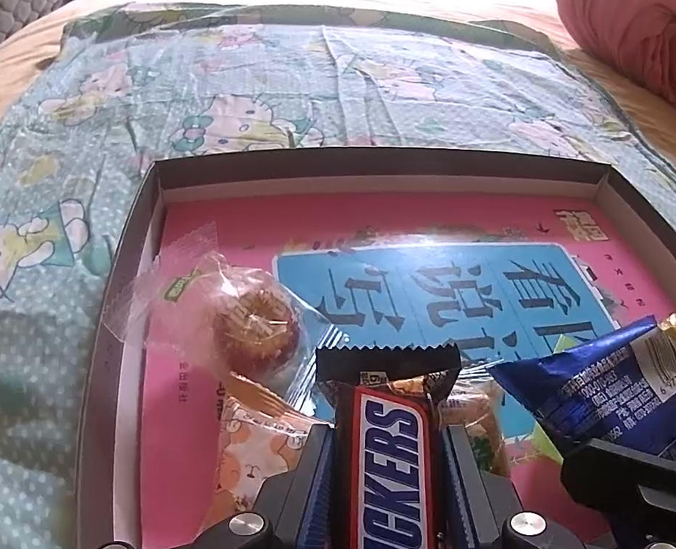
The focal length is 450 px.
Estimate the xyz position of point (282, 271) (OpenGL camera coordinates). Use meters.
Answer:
(-0.026, 0.001, -0.210)

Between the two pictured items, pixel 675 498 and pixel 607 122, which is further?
pixel 607 122

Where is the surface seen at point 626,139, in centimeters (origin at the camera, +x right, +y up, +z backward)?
(31.0, 15.9, -40.8)

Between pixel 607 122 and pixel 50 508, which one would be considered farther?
pixel 607 122

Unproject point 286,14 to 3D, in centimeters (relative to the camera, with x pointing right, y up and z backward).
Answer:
(-7.4, 33.0, -50.4)

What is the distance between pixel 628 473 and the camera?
84mm

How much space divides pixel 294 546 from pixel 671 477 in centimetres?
8.7

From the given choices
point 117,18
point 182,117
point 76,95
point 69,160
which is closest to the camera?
point 69,160

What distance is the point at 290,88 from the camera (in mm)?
365

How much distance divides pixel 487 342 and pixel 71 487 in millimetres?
181

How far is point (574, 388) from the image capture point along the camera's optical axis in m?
0.106

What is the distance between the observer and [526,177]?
27.3 centimetres

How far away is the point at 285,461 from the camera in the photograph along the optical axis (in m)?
0.116

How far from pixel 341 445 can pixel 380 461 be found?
0.011 metres

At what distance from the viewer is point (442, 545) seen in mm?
88

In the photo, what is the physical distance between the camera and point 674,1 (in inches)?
18.62

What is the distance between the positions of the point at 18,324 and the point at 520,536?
207 mm

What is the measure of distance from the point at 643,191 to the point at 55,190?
0.448 metres

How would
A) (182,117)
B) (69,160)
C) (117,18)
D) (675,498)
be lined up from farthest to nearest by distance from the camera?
1. (117,18)
2. (182,117)
3. (69,160)
4. (675,498)

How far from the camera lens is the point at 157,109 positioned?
328 mm

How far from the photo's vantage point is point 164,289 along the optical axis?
0.151 m

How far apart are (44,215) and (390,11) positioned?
50.5 cm
